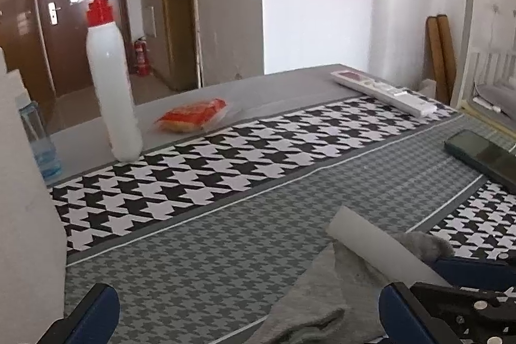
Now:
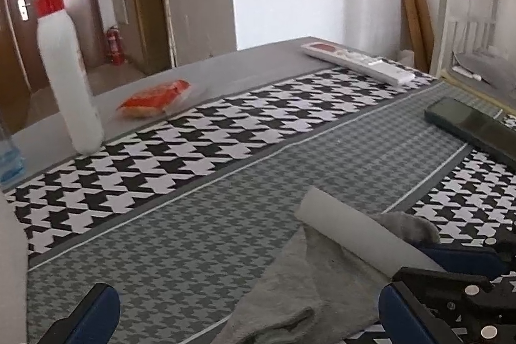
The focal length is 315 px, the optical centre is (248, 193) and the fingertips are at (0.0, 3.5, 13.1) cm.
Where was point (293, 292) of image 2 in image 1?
[323, 298]
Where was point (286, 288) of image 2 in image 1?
[317, 294]
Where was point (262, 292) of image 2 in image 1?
[296, 297]
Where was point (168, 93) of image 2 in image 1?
[207, 111]
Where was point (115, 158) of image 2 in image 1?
[154, 168]
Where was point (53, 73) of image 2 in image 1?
[99, 81]
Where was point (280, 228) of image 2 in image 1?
[311, 243]
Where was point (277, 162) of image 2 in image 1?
[309, 183]
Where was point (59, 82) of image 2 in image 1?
[105, 90]
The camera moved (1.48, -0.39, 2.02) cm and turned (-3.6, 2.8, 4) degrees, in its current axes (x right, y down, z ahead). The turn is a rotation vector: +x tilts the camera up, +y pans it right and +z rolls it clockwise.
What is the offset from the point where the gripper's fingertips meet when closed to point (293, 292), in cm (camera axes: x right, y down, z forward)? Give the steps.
Match in image 1: (323, 298)
Lens distortion: too large to triangulate
Estimated depth ≈ 14.8 cm
Right of the camera ≈ 2.2 cm
Down from the camera ≈ 4.9 cm
Offset = (right, down, depth) - fingertips = (2.2, 4.9, 14.8) - (0.0, 3.5, 13.1) = (2.2, 1.4, 1.7) cm
Is that point where the fingertips would close? maybe
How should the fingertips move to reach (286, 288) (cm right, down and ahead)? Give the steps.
Match in image 1: (317, 294)
Lens distortion: too large to triangulate
Estimated depth ≈ 15.1 cm
Right of the camera ≈ 1.9 cm
Down from the camera ≈ 4.7 cm
Offset = (right, down, depth) - fingertips = (1.9, 4.7, 15.1) - (0.0, 3.5, 13.1) = (1.9, 1.2, 2.0) cm
Is that point where the fingertips would close? no
